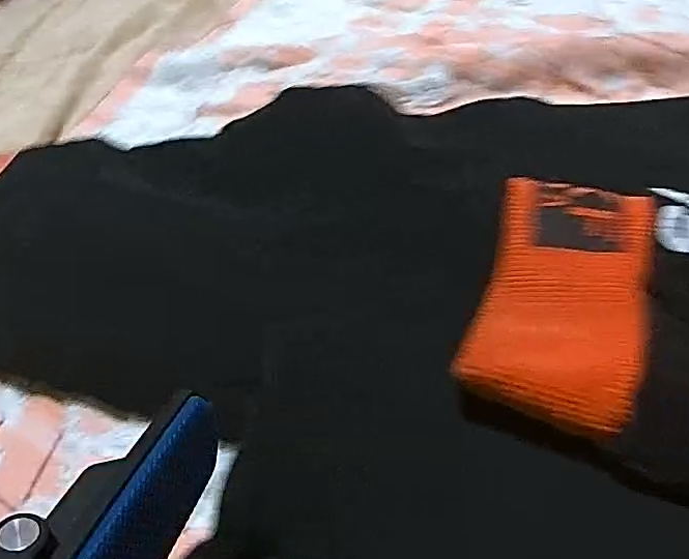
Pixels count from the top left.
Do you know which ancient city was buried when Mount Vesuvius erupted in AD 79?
Pompeii was buried by the eruption of Mount Vesuvius in AD 79.
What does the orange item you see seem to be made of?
Ribbed, stretchy-looking fabric
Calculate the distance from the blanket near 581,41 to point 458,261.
I'd say 14.6 cm.
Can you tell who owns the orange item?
No, I can't tell that from the photo
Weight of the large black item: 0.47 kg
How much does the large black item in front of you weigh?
0.47 kg
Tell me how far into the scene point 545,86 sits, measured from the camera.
Depth: 27.6 cm.
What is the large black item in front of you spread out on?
A white and pink patterned cloth
